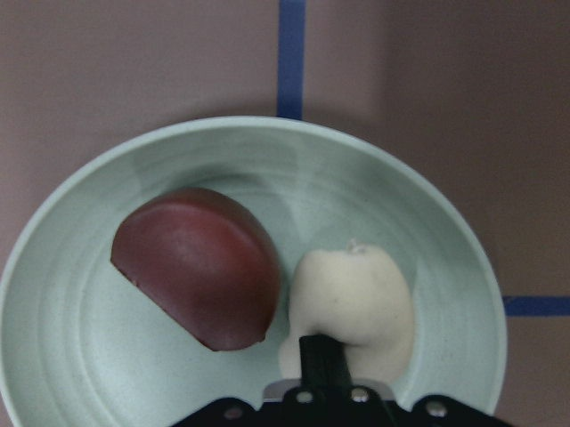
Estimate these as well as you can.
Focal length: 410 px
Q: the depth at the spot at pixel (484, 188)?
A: 0.170 m from the camera.
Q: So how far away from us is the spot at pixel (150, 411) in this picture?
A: Depth: 0.191 m.
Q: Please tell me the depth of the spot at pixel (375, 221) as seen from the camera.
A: I'd say 0.166 m.
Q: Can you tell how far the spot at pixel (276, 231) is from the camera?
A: Close to 0.171 m.
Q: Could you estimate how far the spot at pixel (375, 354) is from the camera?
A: I'd estimate 0.162 m.
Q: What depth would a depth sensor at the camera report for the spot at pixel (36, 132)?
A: Approximately 0.161 m.
